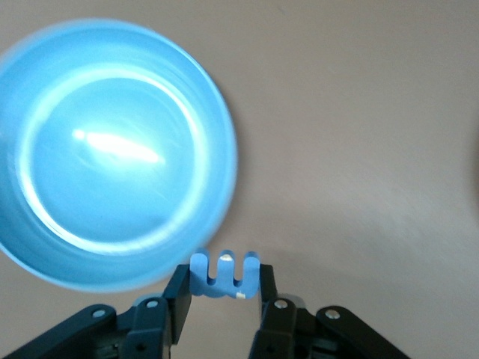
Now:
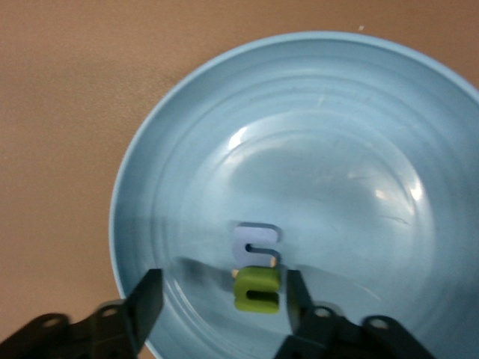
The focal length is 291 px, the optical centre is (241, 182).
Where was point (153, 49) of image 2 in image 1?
[15, 32]
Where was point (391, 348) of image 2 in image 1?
on the gripper
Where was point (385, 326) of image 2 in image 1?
on the gripper
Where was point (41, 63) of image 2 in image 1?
out of view
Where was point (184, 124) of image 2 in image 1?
[29, 77]
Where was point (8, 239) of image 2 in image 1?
out of view
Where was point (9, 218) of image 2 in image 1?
out of view
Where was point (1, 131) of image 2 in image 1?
out of view
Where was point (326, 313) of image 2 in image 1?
on the gripper
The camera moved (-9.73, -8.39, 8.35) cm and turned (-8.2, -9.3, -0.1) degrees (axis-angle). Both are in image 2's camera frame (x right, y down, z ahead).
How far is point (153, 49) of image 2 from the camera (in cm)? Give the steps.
Same point in image 1: (15, 32)
Lens distortion: small
Corrected for the turn = (15, 32) rotated by (8.2, 9.3, 0.1) degrees = (68, -5)
Parallax in x = 68 − 153 = -85 px
Pixels from centre = 68 − 241 = -173 px
Depth = (focal length × move right − pixels from centre × move ahead) / parallax = (291 × (-9.73) − (-173) × 8.35) / (-85) = (-2831.43 − (-1444.55)) / (-85) = -1386.88 / (-85) = 16.3 cm
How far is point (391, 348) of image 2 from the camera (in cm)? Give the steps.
Same point in image 1: it moves with the camera, so can't triangulate
Depth by eye ≈ 9.1 cm
